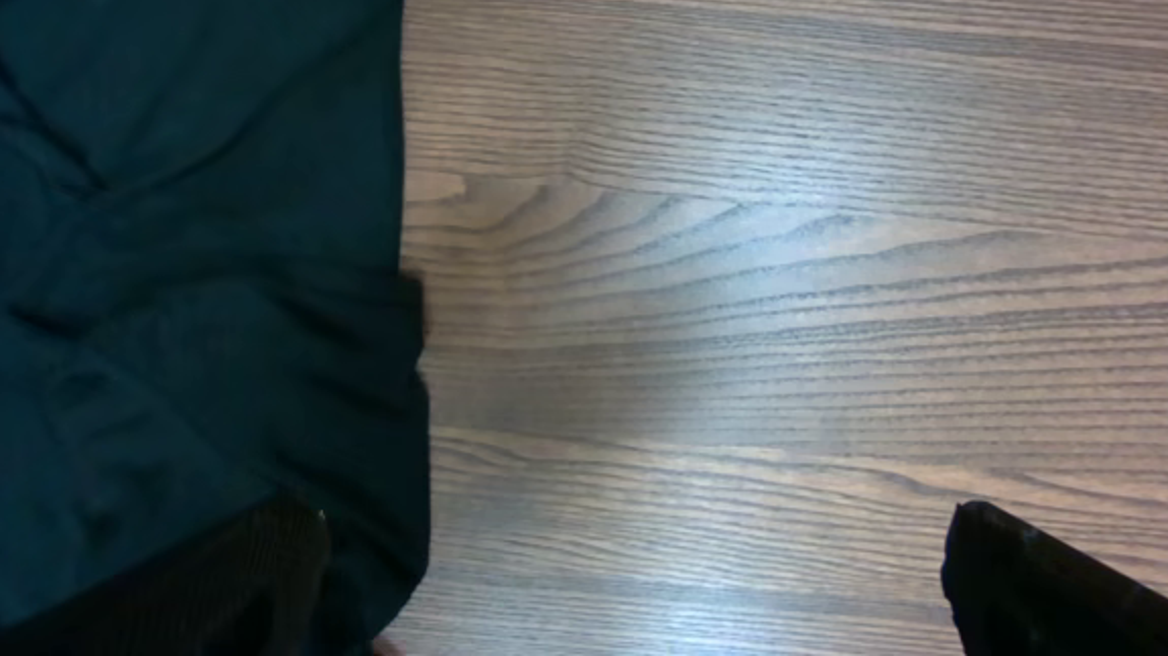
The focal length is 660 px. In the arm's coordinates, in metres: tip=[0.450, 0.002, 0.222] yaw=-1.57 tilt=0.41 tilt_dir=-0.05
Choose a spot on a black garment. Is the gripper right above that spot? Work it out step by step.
Black garment: at (202, 307)
Going straight down, the gripper lands at: (622, 338)
Error right in the picture ≈ -0.192 m
Error up in the picture ≈ 0.014 m
Picture right, in the arm's axes = (cos(yaw), sin(yaw)) = (cos(-1.57), sin(-1.57)) = (0.001, -1.000)
Picture up, in the arm's axes = (-sin(yaw), cos(yaw)) = (1.000, 0.001)
Move = error right × picture right + error up × picture up = -0.192 × (0.001, -1.000) + 0.014 × (1.000, 0.001) = (0.014, 0.192) m
Goal = tip + move = (0.450, 0.002) + (0.014, 0.192) = (0.464, 0.194) m
Length of the move = √(0.014² + 0.192²) = 0.193 m
Lined up (within 0.02 m)? 0.193 ≥ 0.02, so no
